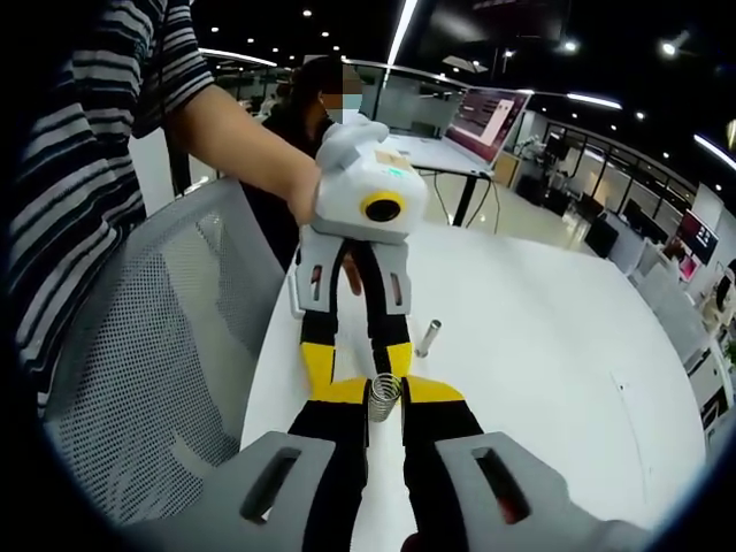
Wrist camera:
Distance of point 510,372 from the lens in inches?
10.7
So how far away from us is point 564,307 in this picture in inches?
15.8
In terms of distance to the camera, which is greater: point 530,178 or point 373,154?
point 530,178
